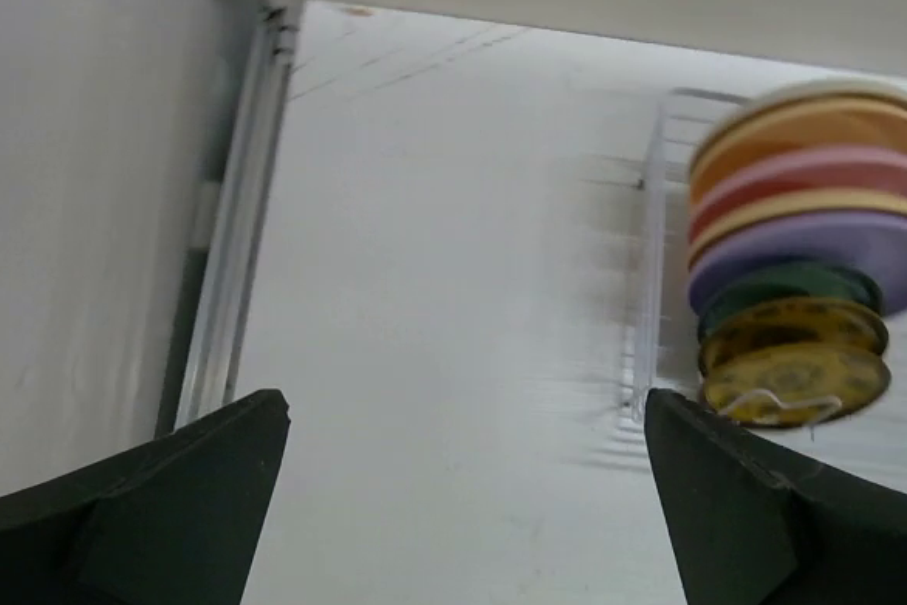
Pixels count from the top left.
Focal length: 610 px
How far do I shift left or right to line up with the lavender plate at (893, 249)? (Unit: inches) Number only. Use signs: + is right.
12.1
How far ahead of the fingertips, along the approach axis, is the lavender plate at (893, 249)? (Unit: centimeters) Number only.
24.5
